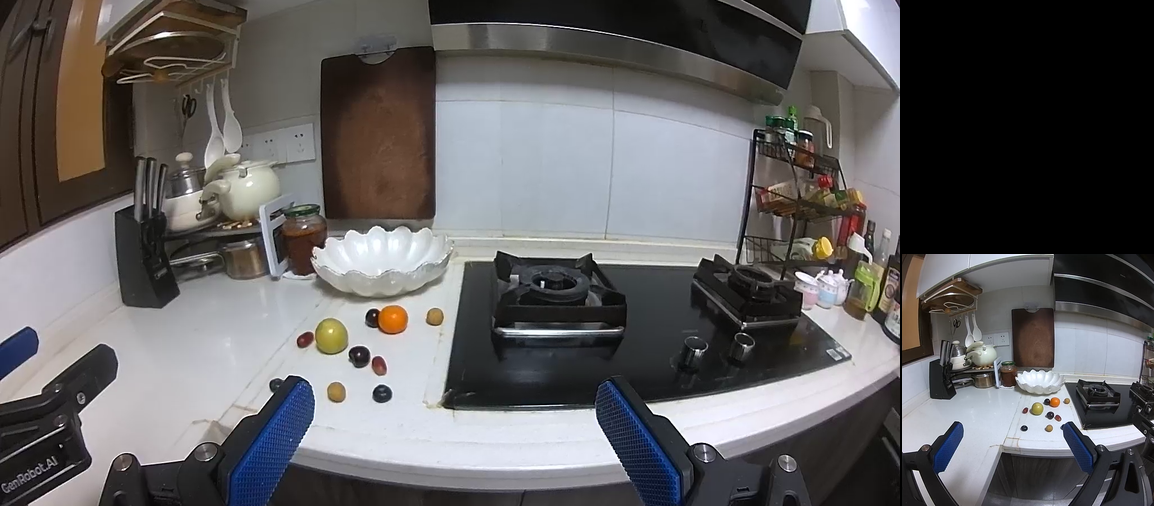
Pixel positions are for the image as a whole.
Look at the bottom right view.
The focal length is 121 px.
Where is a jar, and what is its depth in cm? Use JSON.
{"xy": [1008, 376], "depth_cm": 70.1}
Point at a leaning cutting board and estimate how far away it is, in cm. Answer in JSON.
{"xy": [1033, 337], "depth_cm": 70.2}
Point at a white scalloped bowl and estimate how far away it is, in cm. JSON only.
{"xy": [1040, 382], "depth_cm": 75.7}
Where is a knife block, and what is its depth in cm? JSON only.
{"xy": [941, 380], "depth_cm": 57.6}
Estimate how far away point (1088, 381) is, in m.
0.74
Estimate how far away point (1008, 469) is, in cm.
42.0
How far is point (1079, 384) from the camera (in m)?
0.59
